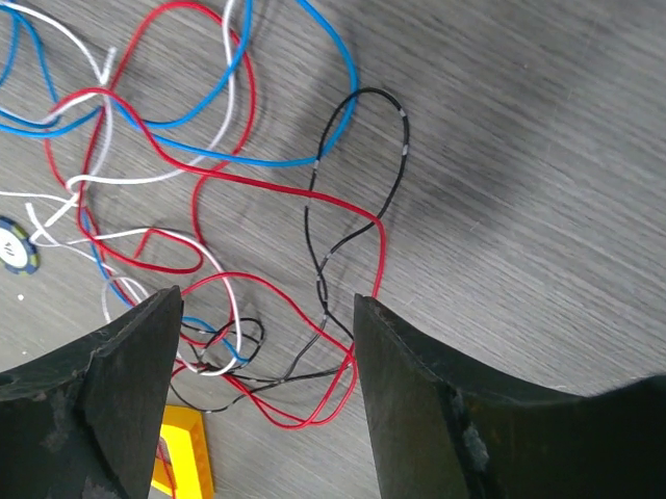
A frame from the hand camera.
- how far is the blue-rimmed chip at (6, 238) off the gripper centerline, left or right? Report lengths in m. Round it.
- Roughly 0.15 meters left.
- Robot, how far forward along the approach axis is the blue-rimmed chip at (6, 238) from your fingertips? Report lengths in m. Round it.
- Still 0.09 meters.
